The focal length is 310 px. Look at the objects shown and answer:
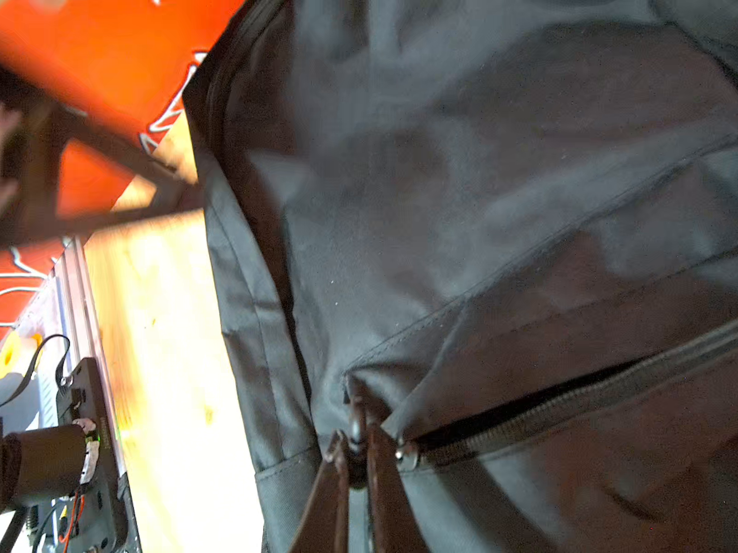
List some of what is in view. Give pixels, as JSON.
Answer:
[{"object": "zipper", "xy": [597, 387]}, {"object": "student bag", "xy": [500, 191]}]

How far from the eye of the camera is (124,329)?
1.181 feet

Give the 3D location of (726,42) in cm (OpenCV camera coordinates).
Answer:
(14.7, -9.0, 12.9)

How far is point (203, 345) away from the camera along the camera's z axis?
11.62 inches

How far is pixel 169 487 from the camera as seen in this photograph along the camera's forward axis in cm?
27.4

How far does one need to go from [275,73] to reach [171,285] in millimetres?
238

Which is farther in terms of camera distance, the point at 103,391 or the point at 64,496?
the point at 103,391

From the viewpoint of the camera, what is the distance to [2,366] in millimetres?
485

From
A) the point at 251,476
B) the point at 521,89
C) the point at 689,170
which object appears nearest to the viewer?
the point at 689,170

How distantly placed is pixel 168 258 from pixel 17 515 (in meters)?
0.26

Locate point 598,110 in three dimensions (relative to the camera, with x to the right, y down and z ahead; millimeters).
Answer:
(107, -73, 146)

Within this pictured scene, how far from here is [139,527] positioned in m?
0.28

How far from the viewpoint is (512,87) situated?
17.1 cm

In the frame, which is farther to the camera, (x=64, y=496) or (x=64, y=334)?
(x=64, y=334)

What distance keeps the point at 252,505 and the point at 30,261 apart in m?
0.53

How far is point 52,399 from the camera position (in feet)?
1.30

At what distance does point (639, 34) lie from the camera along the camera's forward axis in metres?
0.15

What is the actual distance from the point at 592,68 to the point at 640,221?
0.08 m
